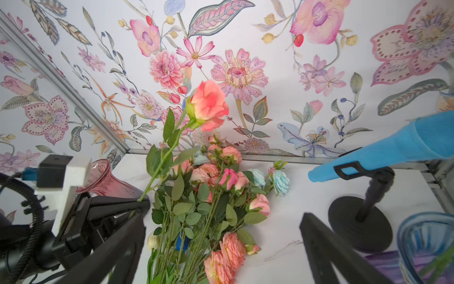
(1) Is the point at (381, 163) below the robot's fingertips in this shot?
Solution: no
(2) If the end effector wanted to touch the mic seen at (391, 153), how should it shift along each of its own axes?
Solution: 22.8cm to the right, 2.7cm down, 12.1cm forward
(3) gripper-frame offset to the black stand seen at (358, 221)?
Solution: 30.5cm to the right, 23.0cm down, 17.8cm forward
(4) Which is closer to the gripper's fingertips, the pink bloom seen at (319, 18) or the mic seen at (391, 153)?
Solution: the mic
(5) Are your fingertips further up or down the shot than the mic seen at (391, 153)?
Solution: down
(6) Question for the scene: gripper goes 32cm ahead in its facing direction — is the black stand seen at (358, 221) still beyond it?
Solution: no
